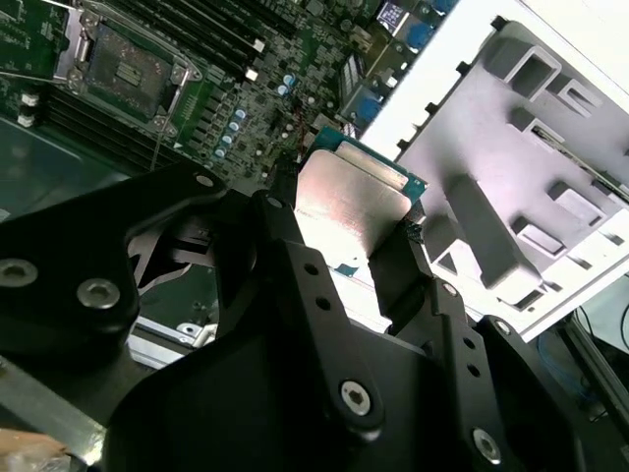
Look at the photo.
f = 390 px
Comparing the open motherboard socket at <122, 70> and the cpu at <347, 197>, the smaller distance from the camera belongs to the cpu.
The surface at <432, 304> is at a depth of 0.11 meters.
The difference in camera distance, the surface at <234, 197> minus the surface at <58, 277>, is 0.05 meters.
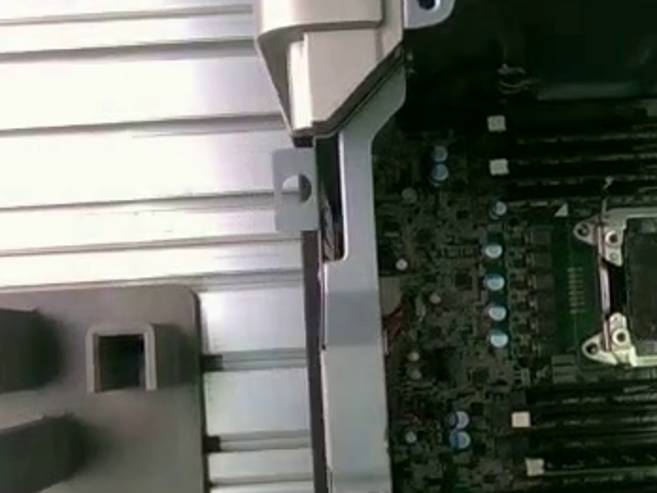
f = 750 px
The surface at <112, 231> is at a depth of 0.38 meters.
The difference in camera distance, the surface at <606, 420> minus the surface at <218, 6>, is -0.05 meters.
